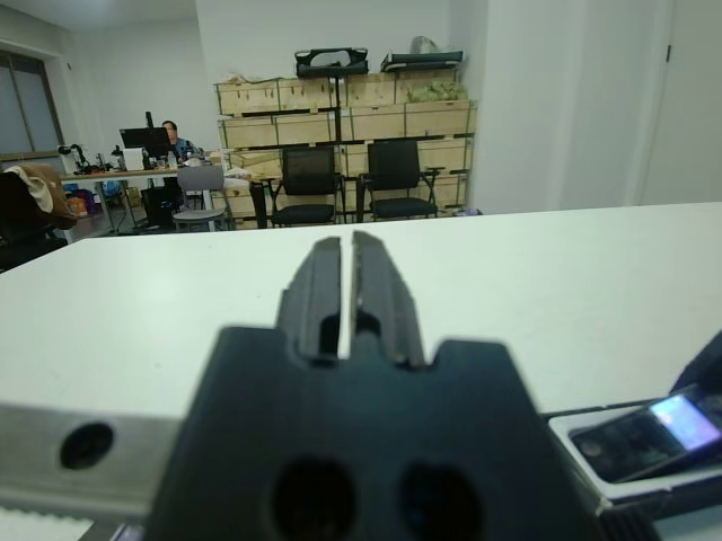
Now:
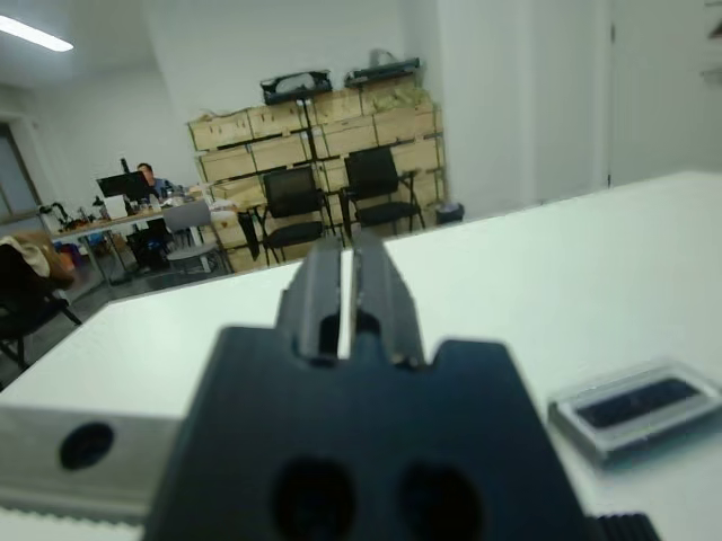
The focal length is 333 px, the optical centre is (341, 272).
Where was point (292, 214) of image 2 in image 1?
[306, 194]
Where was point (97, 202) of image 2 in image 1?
[116, 151]
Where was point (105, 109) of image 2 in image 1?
[139, 61]
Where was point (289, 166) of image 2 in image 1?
[311, 144]
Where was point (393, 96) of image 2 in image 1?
[429, 87]
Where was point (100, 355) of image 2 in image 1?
[52, 285]
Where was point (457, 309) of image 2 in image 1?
[446, 294]
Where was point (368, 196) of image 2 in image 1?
[386, 188]
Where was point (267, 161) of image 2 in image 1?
[290, 136]
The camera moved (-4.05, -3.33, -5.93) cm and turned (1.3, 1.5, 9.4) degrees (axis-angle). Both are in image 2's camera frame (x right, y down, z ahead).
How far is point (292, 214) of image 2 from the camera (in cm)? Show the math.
In image 1: (306, 194)
Lens distortion: small
Without the rotation = (306, 194) rotated by (-1.3, -1.5, -9.4) degrees = (286, 209)
Disparity in x = 286 - 292 = -6 px, too small to triangulate
Depth: about 244.3 cm
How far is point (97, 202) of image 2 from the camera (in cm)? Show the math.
In image 1: (116, 151)
Lens distortion: small
Without the rotation = (116, 151) rotated by (-1.3, -1.5, -9.4) degrees = (88, 197)
Disparity in x = 88 - 97 = -9 px, too small to triangulate
Depth: about 311.6 cm
